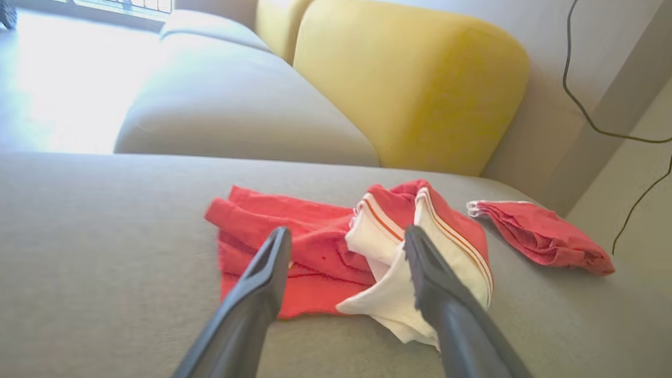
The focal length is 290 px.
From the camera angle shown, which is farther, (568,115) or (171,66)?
(171,66)

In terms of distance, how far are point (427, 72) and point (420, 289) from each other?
0.719 meters

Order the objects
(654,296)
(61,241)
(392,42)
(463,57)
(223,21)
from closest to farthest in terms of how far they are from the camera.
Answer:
1. (61,241)
2. (654,296)
3. (463,57)
4. (392,42)
5. (223,21)

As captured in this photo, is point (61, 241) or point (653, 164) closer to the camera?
point (61, 241)

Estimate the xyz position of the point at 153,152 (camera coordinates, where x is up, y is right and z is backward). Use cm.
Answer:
(6.6, -32.9, -53.8)

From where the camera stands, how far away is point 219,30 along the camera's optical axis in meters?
1.692

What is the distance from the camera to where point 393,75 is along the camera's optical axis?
31.65 inches

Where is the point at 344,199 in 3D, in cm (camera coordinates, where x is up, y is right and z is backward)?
(-1.4, 1.2, -38.8)

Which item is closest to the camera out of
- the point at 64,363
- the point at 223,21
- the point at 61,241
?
the point at 64,363

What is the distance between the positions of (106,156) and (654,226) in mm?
1112

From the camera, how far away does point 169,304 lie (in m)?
0.205

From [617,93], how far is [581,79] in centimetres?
8.3

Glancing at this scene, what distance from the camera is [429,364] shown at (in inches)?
8.54

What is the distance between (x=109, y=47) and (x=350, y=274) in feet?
9.077

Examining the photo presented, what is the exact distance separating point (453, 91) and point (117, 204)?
2.250ft

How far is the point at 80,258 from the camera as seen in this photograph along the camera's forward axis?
0.718 feet

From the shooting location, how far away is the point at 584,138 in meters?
0.679

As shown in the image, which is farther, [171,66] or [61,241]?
[171,66]

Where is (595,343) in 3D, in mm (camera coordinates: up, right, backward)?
(-170, 287, -291)

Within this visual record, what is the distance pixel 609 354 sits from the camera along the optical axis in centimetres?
28.5

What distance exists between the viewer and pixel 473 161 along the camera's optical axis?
0.818 meters

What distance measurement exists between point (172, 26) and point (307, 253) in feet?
5.662

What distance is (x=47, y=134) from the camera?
41.00 inches
